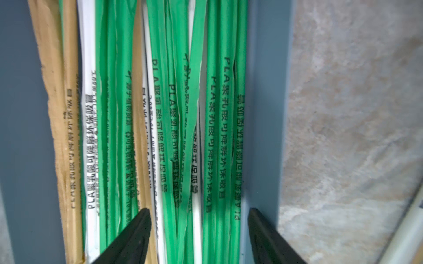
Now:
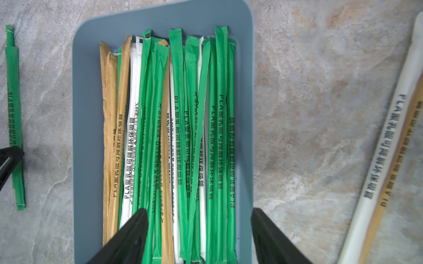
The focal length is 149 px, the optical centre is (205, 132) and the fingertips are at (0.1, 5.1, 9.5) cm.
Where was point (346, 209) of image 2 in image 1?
[388, 221]
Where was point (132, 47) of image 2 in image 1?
out of view
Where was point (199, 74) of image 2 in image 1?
[191, 23]
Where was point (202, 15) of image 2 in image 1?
out of view
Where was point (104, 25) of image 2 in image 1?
out of view
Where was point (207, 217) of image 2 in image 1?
[204, 233]
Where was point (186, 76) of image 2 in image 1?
[170, 26]
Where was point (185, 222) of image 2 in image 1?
[173, 238]
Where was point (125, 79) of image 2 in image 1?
[70, 29]
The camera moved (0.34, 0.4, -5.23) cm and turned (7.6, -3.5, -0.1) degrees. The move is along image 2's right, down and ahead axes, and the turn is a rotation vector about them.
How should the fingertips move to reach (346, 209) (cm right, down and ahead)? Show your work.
Same point in image 1: (388, 221)
Lens distortion: small
Without the rotation = (388, 221) rotated by (-7.6, 3.5, 0.1) degrees = (434, 261)
Disparity in x = 434 - 346 = 88 px
Pixels from centre = 434 - 205 = 229 px
Depth = (focal length × move right - pixels from centre × move ahead) / disparity = (149 × 0.34 - 229 × (-5.23)) / 88 = (50.66 - (-1197.67)) / 88 = 1248.33 / 88 = 14.2 cm
Right of the camera ≈ 13.6 cm
Down from the camera ≈ 7.0 cm
From the fingertips = (right, down, depth) - fingertips = (13.6, 7.0, 14.2) - (0.1, 5.1, 9.5) = (13.5, 1.9, 4.7) cm
Between the fingers? no
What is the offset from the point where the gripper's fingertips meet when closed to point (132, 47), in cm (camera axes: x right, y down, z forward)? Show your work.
Same point in image 1: out of view, so can't triangulate
Estimated depth ≈ 17.4 cm
Right of the camera ≈ -8.5 cm
Down from the camera ≈ -9.2 cm
From the fingertips = (right, down, depth) - fingertips = (-8.5, -9.2, 17.4) - (0.1, 5.1, 9.5) = (-8.6, -14.3, 7.9) cm
Between the fingers? no
